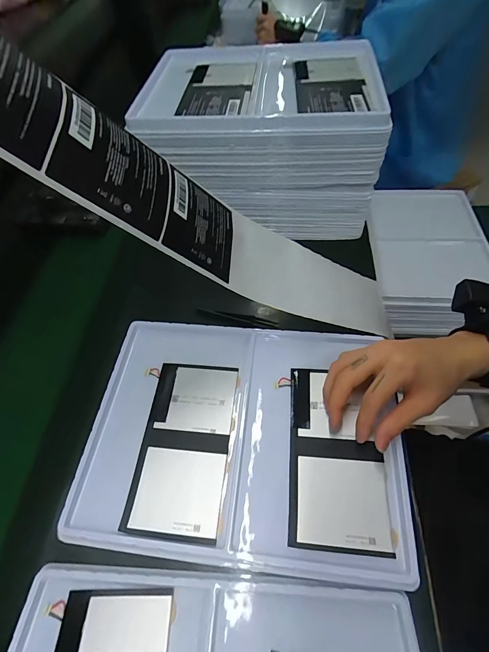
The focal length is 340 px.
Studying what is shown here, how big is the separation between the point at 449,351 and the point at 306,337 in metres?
0.151

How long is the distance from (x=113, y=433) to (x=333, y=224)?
40.8 centimetres

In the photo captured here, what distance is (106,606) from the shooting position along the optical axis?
28.7cm

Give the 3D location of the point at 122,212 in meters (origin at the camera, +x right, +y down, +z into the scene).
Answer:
(-0.081, -0.075, 0.224)

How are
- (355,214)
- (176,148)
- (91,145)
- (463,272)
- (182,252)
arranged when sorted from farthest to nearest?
(463,272)
(355,214)
(176,148)
(182,252)
(91,145)

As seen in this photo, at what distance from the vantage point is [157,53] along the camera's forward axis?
55.7 centimetres

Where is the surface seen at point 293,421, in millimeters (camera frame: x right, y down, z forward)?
(52, 102, 360)

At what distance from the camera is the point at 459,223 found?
70.1 centimetres

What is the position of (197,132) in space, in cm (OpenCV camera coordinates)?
(-5.7, -23.5, 41.0)

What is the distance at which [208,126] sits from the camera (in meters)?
0.403

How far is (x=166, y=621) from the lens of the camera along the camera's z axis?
279 millimetres

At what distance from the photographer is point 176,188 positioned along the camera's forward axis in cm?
26.9

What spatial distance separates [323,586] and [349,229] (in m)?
0.441

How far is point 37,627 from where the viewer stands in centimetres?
28.2

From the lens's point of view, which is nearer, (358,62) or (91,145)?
(91,145)

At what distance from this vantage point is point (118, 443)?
1.161ft

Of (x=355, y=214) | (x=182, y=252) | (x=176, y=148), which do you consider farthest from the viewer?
(x=355, y=214)

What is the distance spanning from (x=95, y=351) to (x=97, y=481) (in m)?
0.232

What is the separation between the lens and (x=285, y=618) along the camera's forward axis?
27.6cm

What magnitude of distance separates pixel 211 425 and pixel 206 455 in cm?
3.0

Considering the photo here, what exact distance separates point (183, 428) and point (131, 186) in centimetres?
24.3

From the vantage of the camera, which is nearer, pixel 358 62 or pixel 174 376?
pixel 174 376
